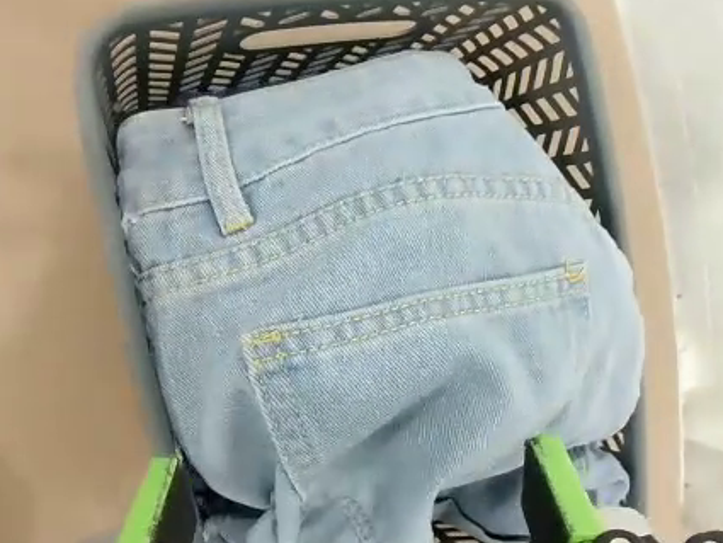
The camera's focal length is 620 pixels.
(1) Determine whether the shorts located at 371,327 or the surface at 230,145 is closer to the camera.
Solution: the shorts located at 371,327
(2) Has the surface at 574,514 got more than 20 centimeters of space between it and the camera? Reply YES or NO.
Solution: NO
